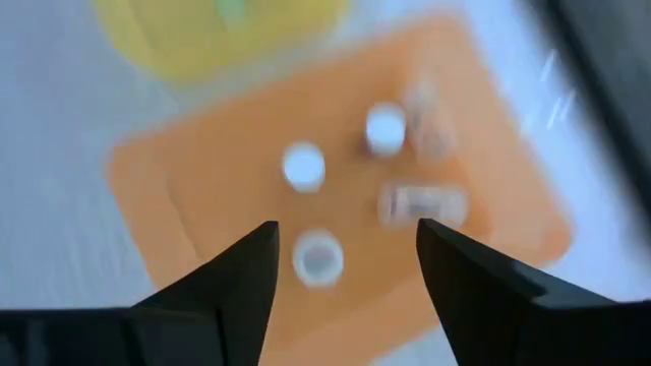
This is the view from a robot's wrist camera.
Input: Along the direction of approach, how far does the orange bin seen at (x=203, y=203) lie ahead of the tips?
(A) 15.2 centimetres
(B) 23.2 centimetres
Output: A
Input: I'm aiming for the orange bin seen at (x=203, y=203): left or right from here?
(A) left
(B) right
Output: A
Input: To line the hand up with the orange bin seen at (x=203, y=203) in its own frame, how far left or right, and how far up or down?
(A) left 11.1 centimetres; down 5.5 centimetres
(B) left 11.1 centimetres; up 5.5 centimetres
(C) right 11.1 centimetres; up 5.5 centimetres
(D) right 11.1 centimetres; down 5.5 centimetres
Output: A
